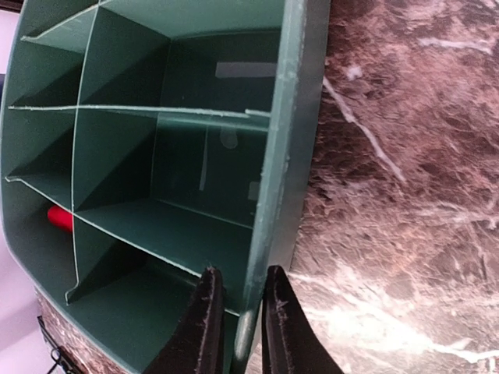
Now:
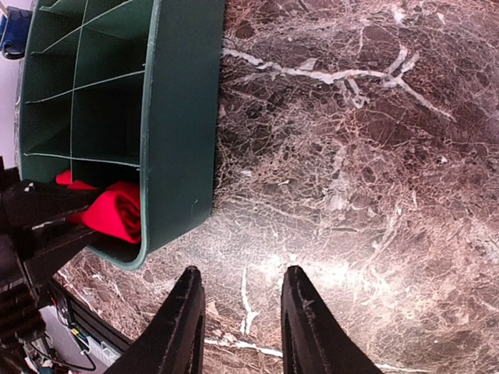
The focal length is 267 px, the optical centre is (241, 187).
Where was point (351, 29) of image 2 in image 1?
out of view
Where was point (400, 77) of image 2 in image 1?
out of view
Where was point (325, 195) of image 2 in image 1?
out of view
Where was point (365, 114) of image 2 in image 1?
out of view
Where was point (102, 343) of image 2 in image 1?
out of view
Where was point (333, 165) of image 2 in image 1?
out of view
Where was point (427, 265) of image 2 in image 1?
out of view
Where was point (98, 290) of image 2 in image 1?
out of view
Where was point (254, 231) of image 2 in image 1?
out of view
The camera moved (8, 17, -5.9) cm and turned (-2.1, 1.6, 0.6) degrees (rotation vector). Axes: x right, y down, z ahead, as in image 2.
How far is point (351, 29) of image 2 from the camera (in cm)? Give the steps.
In image 1: out of view, so can't triangulate
Depth by eye ≈ 14.8 cm
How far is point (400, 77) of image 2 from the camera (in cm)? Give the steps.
In image 1: out of view, so can't triangulate
Depth by eye ≈ 13.9 cm
